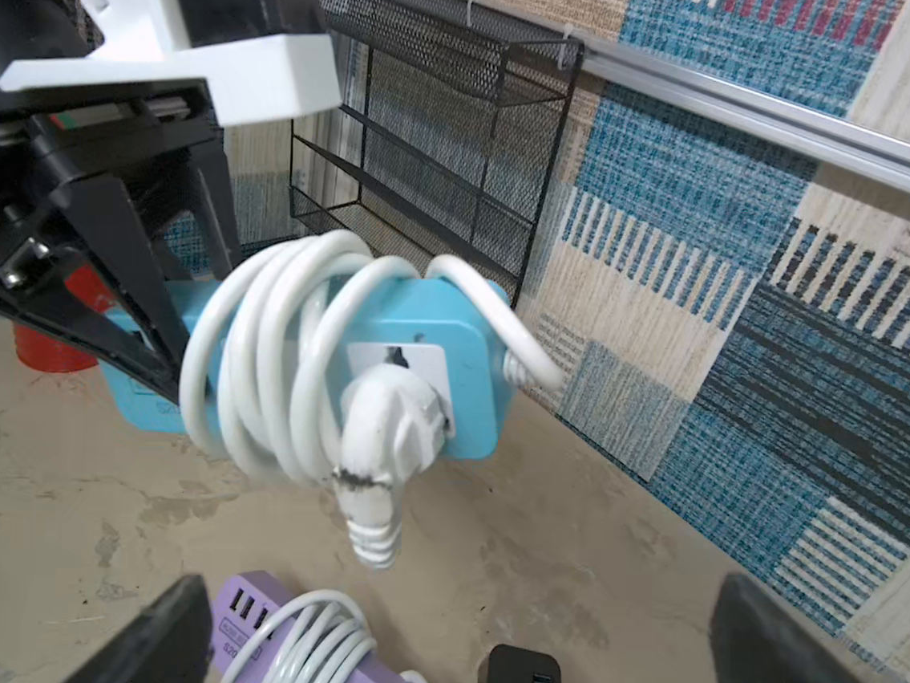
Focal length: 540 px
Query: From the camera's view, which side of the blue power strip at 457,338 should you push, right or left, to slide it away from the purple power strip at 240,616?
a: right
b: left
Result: b
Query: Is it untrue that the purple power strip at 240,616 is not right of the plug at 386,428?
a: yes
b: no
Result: b
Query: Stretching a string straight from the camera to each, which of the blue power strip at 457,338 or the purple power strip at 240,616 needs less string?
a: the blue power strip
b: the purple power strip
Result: a
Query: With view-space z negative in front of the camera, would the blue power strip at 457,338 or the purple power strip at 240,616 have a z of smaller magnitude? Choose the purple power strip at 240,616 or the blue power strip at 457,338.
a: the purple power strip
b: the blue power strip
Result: b
